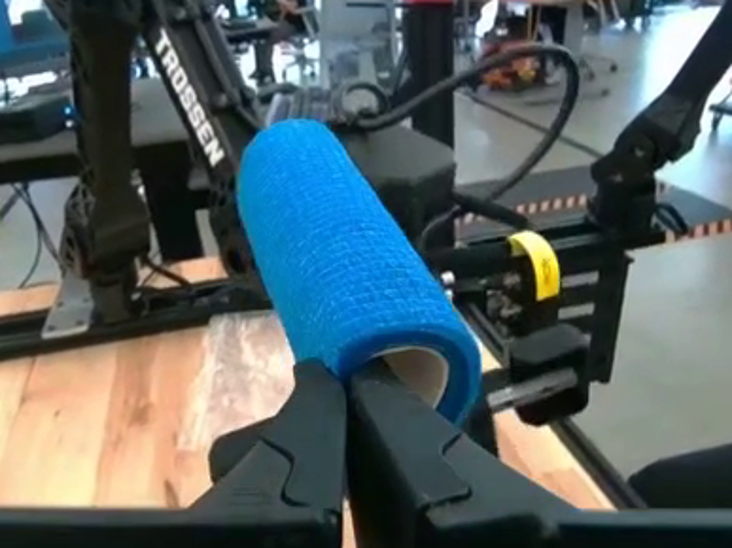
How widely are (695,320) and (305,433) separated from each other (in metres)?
2.169

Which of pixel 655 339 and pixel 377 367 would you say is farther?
pixel 655 339

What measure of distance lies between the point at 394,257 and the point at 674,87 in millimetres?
671

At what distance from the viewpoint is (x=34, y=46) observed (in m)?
0.873

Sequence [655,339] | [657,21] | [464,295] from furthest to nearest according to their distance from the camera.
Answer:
[657,21], [655,339], [464,295]

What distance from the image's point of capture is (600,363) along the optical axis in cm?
80.4

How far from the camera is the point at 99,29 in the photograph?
1.451 feet

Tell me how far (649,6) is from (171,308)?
17.411 ft

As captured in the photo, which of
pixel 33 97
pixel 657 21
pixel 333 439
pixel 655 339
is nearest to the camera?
pixel 333 439

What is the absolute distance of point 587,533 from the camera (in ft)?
0.121

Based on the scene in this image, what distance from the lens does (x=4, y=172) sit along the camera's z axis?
0.930 m

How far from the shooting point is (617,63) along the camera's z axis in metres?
4.604

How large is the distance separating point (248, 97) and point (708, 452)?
60.4 centimetres

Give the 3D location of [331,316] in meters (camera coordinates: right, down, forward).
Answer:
(-0.006, 0.007, 0.107)

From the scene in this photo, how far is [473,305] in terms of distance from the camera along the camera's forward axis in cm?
68.0

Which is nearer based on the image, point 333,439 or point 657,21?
point 333,439

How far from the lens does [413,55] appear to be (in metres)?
0.599

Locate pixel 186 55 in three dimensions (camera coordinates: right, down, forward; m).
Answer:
(-0.115, -0.140, 0.380)

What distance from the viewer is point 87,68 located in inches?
18.47

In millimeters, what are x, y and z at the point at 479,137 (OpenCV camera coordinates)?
(677, -837, 3860)

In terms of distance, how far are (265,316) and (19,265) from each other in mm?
2563

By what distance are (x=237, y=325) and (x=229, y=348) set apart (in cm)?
4.1

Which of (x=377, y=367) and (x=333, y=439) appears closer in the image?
(x=333, y=439)
